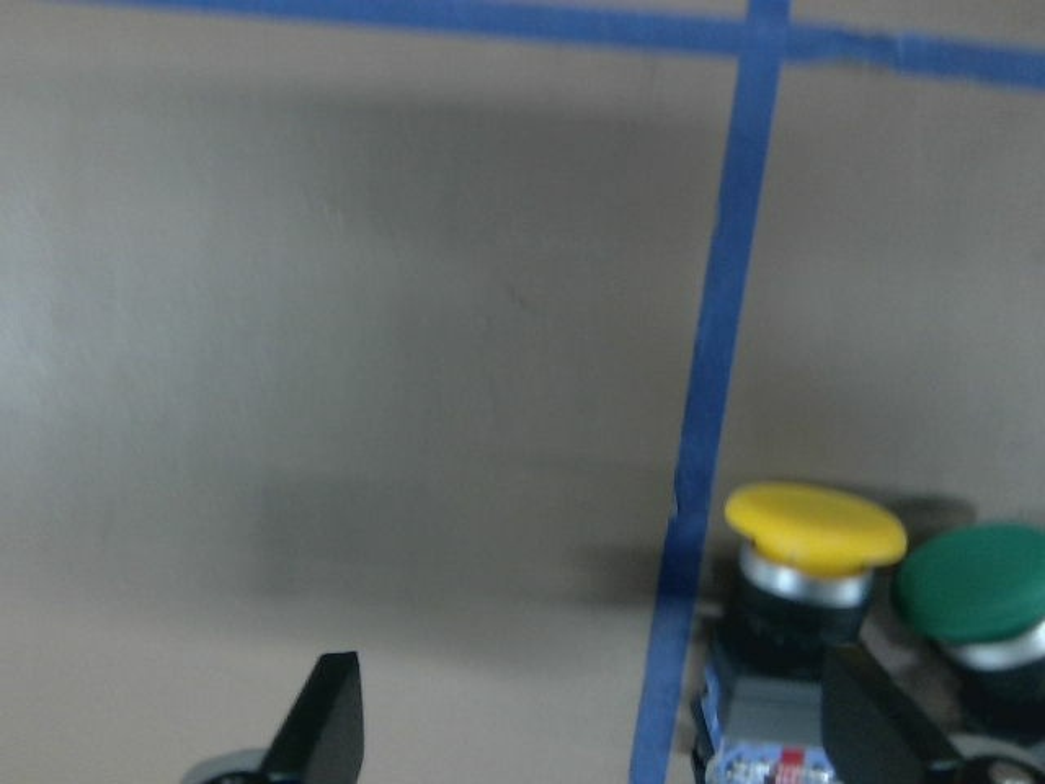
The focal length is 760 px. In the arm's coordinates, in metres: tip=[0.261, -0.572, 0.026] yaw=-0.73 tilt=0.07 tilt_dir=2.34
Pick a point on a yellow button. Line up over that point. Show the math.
Yellow button: at (822, 531)
Where the gripper would land: (585, 598)
Error right in the picture ~ 0.056 m
Error up in the picture ~ 0.022 m
Picture right, in the arm's axes = (cos(yaw), sin(yaw)) = (cos(-0.73), sin(-0.73)) = (0.745, -0.667)
Picture up, in the arm's axes = (-sin(yaw), cos(yaw)) = (0.667, 0.745)
Move = error right * picture right + error up * picture up = 0.056 * (0.745, -0.667) + 0.022 * (0.667, 0.745) = (0.056, -0.021) m
New position = tip + move = (0.261, -0.572) + (0.056, -0.021) = (0.317, -0.593) m
Length of the move = sqrt(0.056**2 + (-0.021)**2) = 0.060 m
Already lined up (within 0.02 m)? 0.060 >= 0.02, so no
